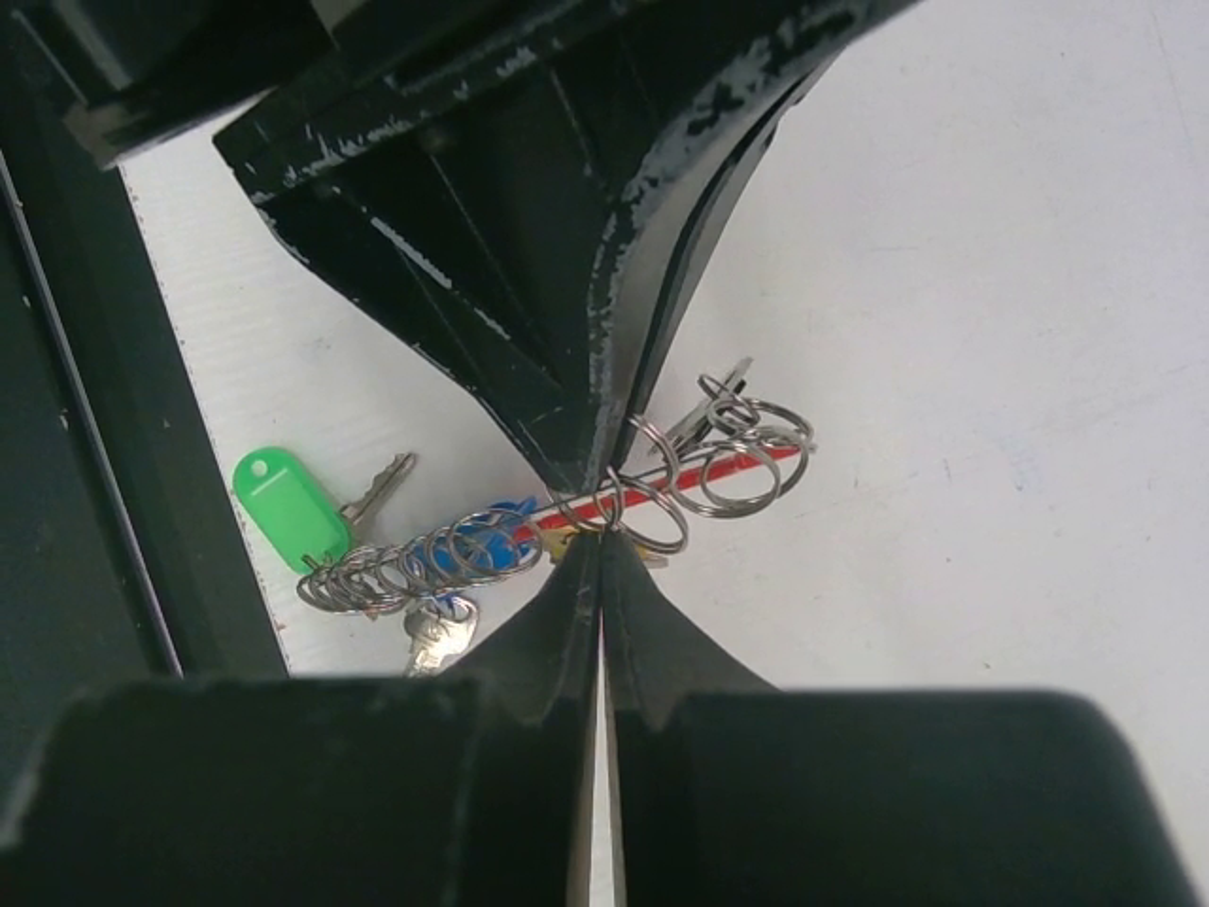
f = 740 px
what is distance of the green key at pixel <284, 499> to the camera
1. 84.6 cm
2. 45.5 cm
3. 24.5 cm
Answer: 3
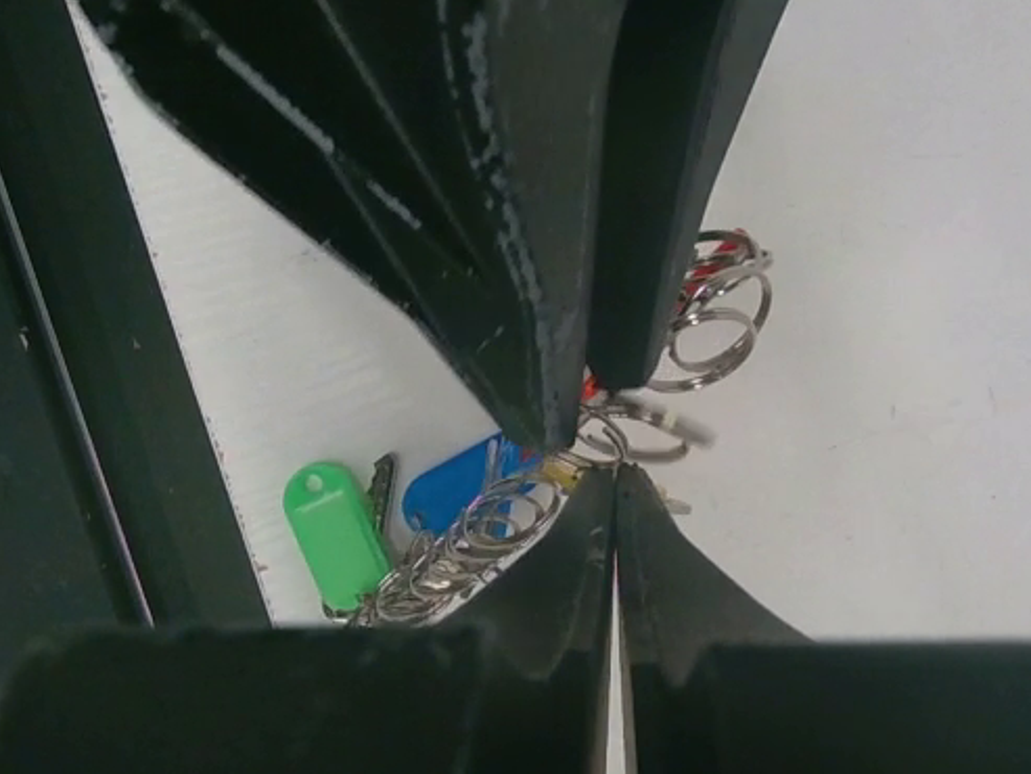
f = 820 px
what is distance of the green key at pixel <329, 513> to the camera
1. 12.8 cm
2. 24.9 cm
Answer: 2
